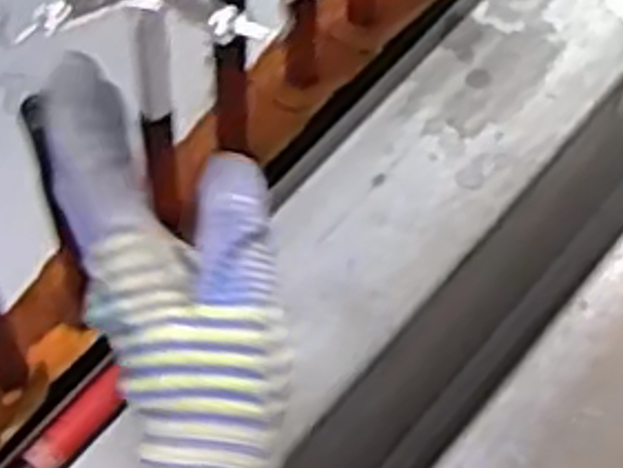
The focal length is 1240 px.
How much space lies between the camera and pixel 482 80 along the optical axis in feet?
2.23

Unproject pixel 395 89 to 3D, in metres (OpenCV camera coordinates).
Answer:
(0.045, -0.077, 0.677)

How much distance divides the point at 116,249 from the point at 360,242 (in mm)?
229

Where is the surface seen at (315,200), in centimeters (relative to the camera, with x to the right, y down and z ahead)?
(0.2, -1.7, 63.4)

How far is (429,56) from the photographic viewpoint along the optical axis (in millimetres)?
688

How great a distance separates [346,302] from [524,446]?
0.713ft

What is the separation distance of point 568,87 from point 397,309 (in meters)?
0.16

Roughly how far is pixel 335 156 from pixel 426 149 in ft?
0.16

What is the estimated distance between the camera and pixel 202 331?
41.0cm

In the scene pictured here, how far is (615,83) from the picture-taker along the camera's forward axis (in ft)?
2.25

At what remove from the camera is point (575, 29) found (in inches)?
27.49

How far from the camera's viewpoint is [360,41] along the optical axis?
26.57 inches

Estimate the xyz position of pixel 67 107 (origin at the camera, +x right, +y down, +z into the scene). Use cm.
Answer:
(-8.5, -4.4, 43.0)

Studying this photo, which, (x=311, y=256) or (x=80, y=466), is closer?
(x=80, y=466)

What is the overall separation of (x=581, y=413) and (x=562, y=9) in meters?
0.25

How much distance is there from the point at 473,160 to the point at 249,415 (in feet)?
0.92

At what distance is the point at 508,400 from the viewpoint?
783 millimetres

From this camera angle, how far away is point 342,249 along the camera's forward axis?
62.3cm

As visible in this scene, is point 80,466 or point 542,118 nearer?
point 80,466

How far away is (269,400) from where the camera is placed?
1.361ft

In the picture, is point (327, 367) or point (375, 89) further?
point (375, 89)
